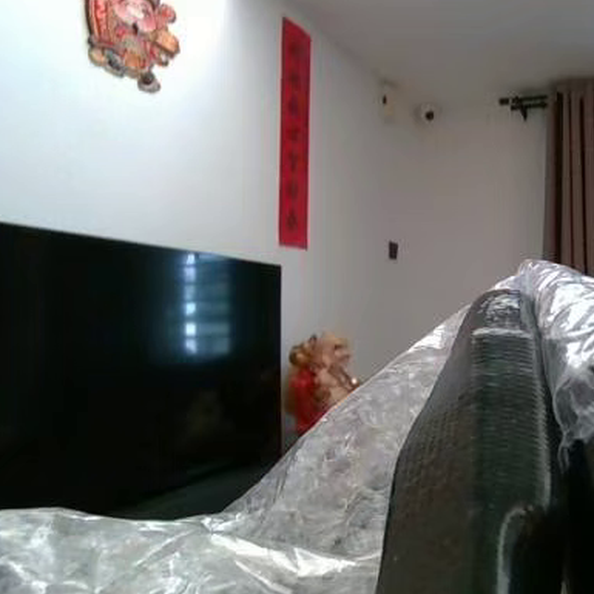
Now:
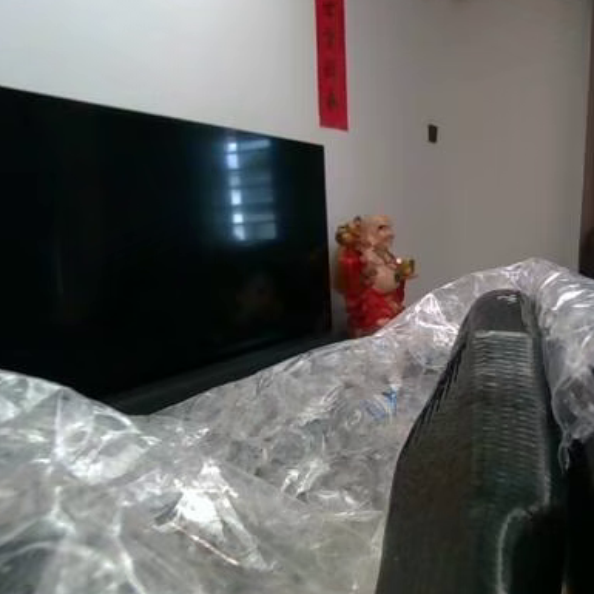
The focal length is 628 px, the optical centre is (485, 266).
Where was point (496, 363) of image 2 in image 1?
on the gripper
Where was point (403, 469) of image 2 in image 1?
on the gripper
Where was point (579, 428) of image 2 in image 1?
on the gripper
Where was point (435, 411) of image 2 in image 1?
on the gripper
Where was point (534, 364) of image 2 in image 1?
on the gripper
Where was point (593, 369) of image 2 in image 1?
on the gripper
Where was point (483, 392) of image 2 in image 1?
on the gripper
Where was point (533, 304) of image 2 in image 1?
on the gripper
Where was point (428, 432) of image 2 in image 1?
on the gripper
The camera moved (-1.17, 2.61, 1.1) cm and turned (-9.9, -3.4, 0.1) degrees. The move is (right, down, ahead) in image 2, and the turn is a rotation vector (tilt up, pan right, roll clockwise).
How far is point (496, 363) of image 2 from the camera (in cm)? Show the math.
Match in image 1: it moves with the camera, so can't triangulate
Depth by eye ~ 6.9 cm
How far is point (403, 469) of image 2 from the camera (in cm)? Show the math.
Match in image 1: it moves with the camera, so can't triangulate
Depth by eye ~ 6.5 cm
